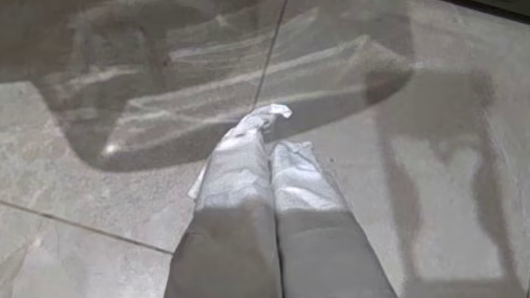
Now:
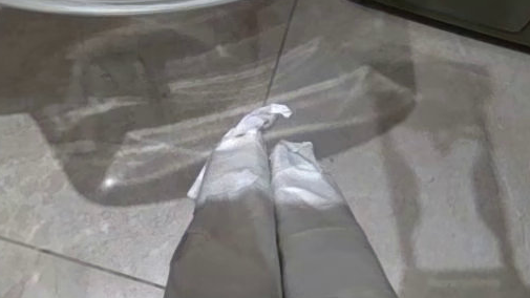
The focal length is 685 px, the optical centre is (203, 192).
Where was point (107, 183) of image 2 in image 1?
[108, 149]
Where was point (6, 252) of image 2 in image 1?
[9, 217]
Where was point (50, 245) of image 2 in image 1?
[52, 209]
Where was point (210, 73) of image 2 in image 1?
[210, 43]
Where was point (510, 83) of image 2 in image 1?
[507, 52]
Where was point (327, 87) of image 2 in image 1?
[326, 56]
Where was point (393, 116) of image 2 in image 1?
[390, 85]
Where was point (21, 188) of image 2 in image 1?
[23, 154]
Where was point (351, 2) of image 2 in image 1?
out of view
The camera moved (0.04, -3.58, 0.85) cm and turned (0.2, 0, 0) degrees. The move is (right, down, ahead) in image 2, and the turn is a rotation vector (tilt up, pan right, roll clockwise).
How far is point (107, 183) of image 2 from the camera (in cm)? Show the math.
Same point in image 1: (108, 149)
Lens distortion: small
With the camera's turn undone = (108, 149) rotated by (-0.2, 0, 0) degrees = (108, 151)
Disparity in y = 151 - 183 = -32 px
Pixels from centre = 151 - 192 = -41 px
Depth = (focal length × move down - pixels from centre × move ahead) / disparity = (685 × (-3.58) - (-41) × 0.85) / (-32) = (-2452.3 - (-34.85)) / (-32) = -2417.45 / (-32) = 75.5 cm
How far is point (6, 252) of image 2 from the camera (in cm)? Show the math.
Same point in image 1: (9, 217)
Lens distortion: small
With the camera's turn undone = (9, 217) rotated by (-0.2, 0, 0) degrees = (9, 219)
Disparity in y = 219 - 252 = -33 px
Pixels from centre = 219 - 192 = 27 px
Depth = (focal length × move down - pixels from centre × move ahead) / disparity = (685 × (-3.58) - 27 × 0.85) / (-33) = (-2452.3 - 22.95) / (-33) = -2475.25 / (-33) = 75.0 cm
